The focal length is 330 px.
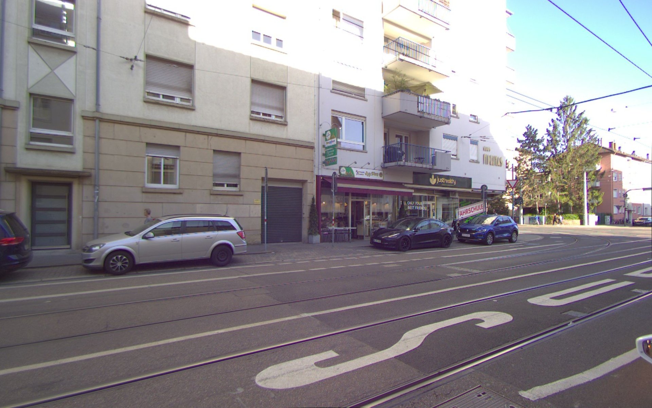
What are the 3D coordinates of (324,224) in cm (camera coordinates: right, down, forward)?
(-21, 94, 1769)

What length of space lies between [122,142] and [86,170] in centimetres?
154

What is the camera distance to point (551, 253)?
11896mm

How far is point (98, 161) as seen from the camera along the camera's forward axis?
1177 cm

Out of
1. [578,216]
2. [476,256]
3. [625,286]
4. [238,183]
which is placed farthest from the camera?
[578,216]

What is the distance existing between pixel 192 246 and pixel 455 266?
7.48 meters

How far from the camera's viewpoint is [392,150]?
59.9 feet

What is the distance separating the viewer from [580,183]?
172 ft

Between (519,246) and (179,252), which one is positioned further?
(519,246)

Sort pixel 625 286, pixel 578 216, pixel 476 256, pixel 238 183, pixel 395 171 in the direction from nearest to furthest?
pixel 625 286 → pixel 476 256 → pixel 238 183 → pixel 395 171 → pixel 578 216

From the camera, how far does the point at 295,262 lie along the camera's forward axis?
1015cm

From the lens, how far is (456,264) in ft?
31.3

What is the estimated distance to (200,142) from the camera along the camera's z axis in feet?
44.8

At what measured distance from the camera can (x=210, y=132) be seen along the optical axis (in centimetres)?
1385

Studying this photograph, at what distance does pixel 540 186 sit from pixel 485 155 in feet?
122

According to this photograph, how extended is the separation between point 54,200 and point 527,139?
213 ft

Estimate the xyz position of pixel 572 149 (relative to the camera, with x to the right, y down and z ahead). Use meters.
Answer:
(38.85, -8.66, 53.31)

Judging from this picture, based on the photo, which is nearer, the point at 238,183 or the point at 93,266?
the point at 93,266

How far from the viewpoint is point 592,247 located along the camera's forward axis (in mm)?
14081

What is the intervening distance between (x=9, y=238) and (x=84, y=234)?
3.98 meters

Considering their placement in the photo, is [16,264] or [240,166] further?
[240,166]

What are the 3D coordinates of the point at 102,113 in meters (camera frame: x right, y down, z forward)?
(-7.94, -3.15, 11.75)

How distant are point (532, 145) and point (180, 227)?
63455mm
